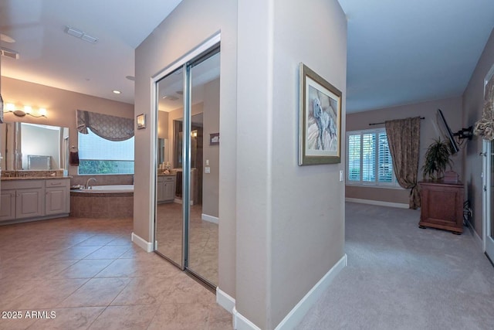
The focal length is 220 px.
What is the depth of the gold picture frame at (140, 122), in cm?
311.7
